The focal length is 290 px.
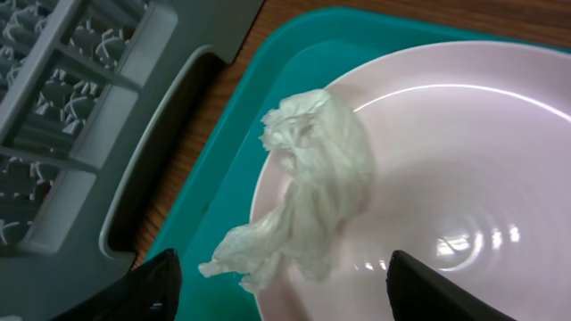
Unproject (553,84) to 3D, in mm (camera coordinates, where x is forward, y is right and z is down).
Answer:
(126, 119, -33)

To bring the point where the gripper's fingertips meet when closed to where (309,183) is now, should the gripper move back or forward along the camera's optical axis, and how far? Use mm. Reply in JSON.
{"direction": "forward", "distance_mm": 38}

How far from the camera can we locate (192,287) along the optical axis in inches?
7.13

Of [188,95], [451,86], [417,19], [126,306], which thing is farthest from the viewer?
[188,95]

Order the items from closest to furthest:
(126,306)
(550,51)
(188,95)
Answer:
(126,306)
(550,51)
(188,95)

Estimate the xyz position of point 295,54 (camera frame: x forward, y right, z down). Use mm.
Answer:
(197, 9, -71)

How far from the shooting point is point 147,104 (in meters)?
0.18

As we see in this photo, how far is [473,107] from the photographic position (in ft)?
0.48

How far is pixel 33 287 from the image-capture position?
157 millimetres

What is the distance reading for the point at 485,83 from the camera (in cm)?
14.3

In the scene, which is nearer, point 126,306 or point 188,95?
point 126,306

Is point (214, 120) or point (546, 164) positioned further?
point (214, 120)

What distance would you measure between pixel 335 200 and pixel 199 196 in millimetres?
98

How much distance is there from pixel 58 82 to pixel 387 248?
181 mm

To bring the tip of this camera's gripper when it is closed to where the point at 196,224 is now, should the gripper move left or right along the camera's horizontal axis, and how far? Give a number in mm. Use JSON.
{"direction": "left", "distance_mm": 57}

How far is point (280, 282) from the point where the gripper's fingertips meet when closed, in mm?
61

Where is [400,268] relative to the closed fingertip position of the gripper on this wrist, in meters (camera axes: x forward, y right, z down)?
(-0.009, 0.035, -0.002)

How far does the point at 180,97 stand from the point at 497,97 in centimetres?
18.5

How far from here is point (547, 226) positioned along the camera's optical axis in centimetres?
12.3

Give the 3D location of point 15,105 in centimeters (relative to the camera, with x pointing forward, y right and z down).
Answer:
(12.6, -11.8, -2.4)

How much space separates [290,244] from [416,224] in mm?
63

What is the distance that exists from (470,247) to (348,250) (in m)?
0.06

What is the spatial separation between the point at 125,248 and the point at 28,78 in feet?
0.41

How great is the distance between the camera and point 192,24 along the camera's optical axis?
0.602ft

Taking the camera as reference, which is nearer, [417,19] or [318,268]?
[318,268]

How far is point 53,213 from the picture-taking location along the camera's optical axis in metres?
0.16

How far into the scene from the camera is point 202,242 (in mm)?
187
